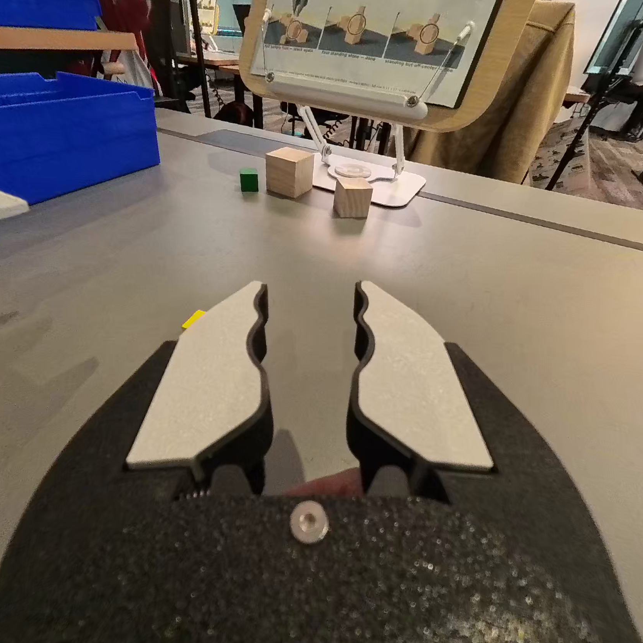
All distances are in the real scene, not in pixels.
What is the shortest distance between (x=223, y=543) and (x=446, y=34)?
18.56 inches

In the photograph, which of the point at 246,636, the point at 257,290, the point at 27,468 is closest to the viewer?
the point at 246,636

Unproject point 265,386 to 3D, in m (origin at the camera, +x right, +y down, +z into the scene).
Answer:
(-0.014, 0.016, 0.078)

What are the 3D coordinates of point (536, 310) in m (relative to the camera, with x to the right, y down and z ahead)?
(0.202, -0.012, 0.300)

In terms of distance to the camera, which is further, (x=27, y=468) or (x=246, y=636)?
(x=27, y=468)

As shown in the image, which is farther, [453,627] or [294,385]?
[294,385]

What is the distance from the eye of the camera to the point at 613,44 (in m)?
1.17

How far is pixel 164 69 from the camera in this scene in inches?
49.22

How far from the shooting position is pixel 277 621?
42mm

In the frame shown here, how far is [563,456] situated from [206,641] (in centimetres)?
22.8

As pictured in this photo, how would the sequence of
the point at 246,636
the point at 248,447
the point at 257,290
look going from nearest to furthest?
the point at 246,636 < the point at 248,447 < the point at 257,290

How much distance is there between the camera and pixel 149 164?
474mm

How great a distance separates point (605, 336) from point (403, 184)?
1.158 feet

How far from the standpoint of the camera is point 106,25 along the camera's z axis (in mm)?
755

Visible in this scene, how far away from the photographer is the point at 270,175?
43.6cm

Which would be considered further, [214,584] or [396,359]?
[396,359]

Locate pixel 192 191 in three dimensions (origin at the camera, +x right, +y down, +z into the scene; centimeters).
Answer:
(-18.6, -18.9, 43.1)

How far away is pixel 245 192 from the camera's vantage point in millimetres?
443

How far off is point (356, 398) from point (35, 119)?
46.9cm

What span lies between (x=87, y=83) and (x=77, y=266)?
396 mm

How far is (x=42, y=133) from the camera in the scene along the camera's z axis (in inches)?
13.04

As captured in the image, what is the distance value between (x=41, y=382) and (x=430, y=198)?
1.672 ft

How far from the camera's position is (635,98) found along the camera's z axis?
425.8 cm
